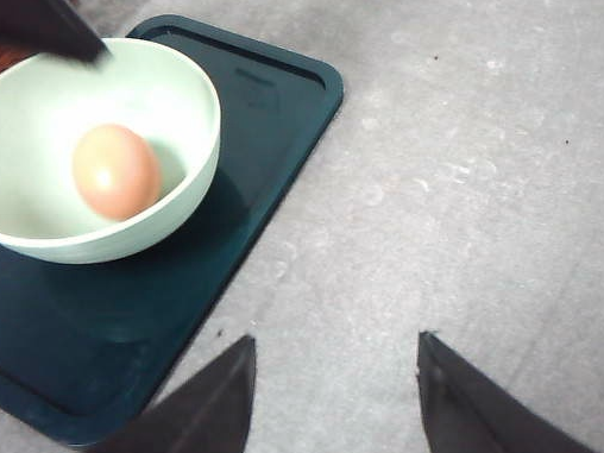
distance camera the spot at pixel (x=86, y=224)
A: 12.0 inches
B: 42.7 inches
C: 80.7 inches
D: 22.6 inches
Answer:
A
camera to the spot at pixel (x=323, y=168) distance pls
A: 3.3 inches
B: 25.2 inches
C: 12.9 inches
D: 6.6 inches
Answer:
C
Could you estimate how far the spot at pixel (x=43, y=263) is from the camera?
A: 20.4 inches
B: 11.8 inches
Answer:
B
